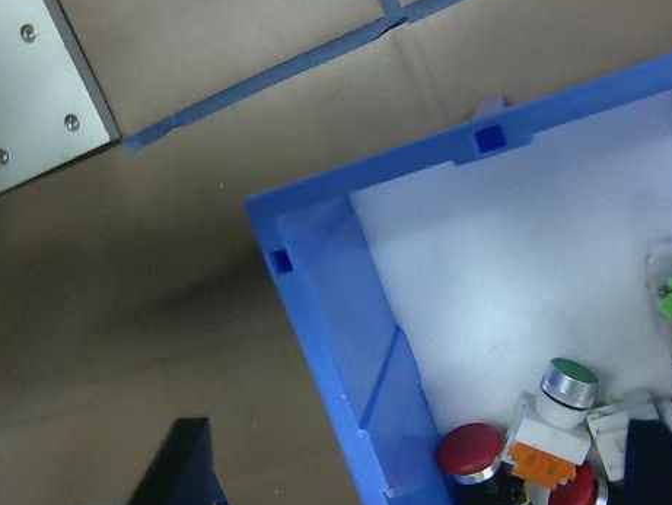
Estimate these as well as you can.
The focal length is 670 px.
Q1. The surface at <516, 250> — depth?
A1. 363mm.

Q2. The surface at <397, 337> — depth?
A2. 369mm.

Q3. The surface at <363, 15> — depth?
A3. 370mm.

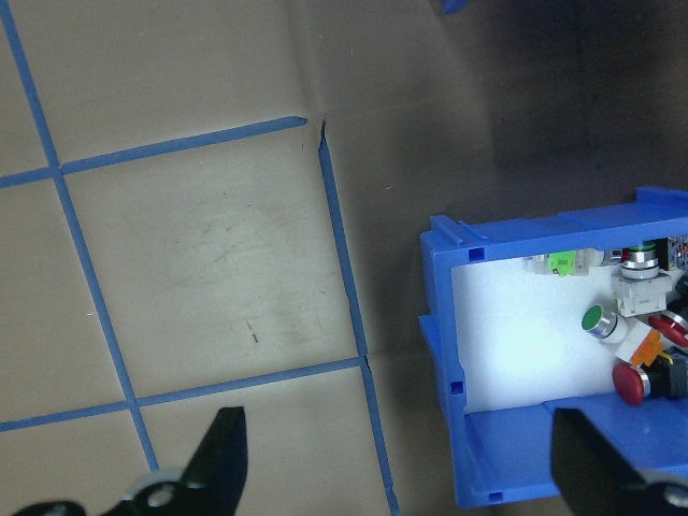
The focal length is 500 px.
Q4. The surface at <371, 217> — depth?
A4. 465mm.

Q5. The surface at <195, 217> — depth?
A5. 464mm.

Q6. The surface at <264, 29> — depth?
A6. 426mm.

